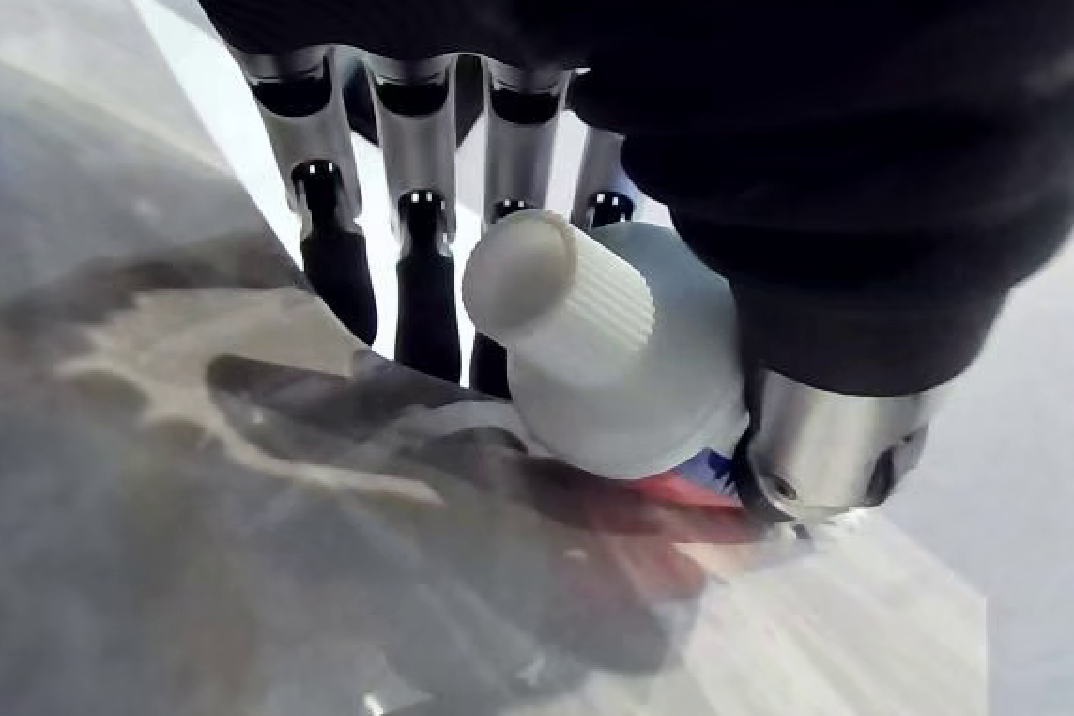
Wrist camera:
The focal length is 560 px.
the white ribbed cap width across (mm): 24
sensor-to-white ribbed cap distance (mm): 90
